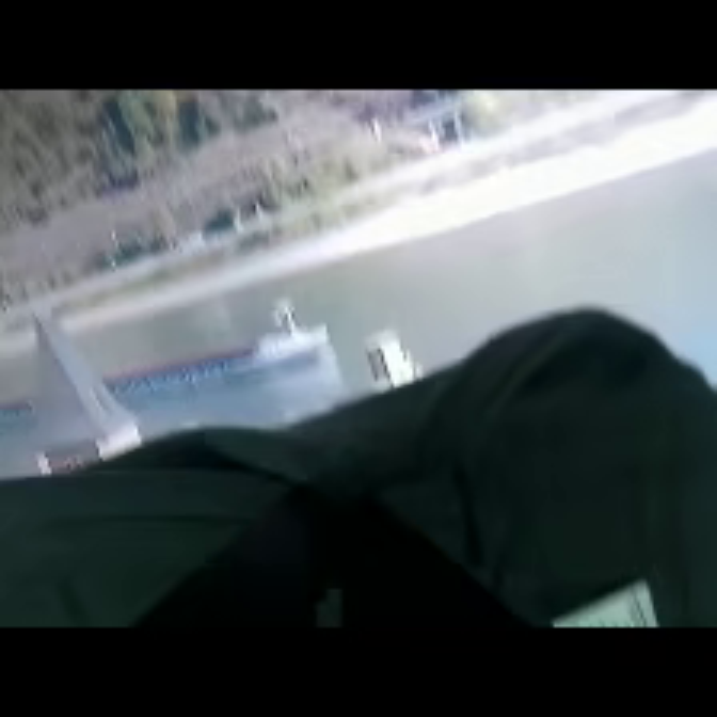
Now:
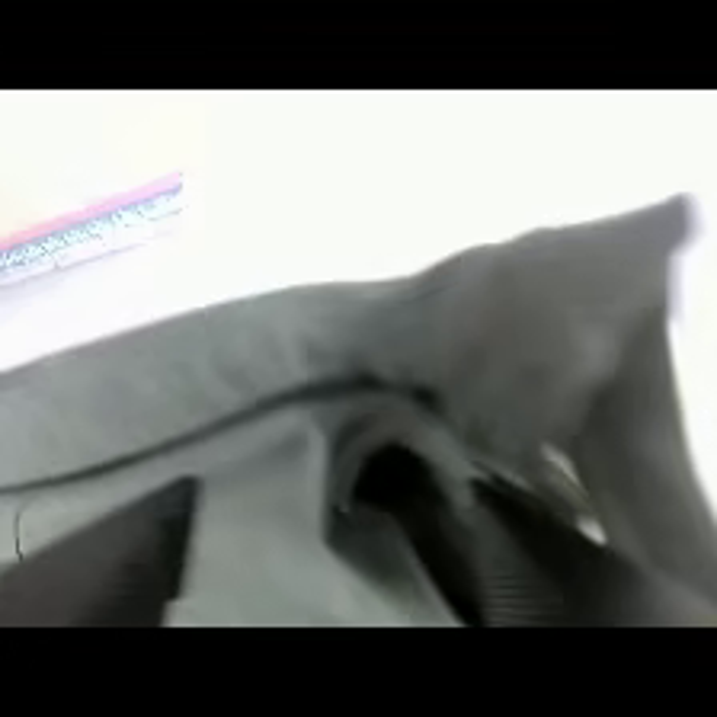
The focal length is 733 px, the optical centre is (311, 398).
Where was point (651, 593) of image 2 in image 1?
on the gripper
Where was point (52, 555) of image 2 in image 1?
on the gripper
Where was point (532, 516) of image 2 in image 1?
on the gripper
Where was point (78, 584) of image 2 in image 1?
on the gripper
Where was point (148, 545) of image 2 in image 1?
on the gripper
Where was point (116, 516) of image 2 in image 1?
on the gripper
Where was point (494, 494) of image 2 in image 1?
on the gripper
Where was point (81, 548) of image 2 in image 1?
on the gripper
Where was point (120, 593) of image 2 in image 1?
on the gripper
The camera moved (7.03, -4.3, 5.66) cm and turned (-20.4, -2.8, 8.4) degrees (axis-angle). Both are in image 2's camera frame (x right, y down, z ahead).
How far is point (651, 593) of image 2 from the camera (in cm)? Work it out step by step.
Same point in image 1: it moves with the camera, so can't triangulate
Depth by eye ≈ 10.4 cm
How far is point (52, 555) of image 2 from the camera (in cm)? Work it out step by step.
Same point in image 1: it moves with the camera, so can't triangulate
Depth by eye ≈ 11.9 cm
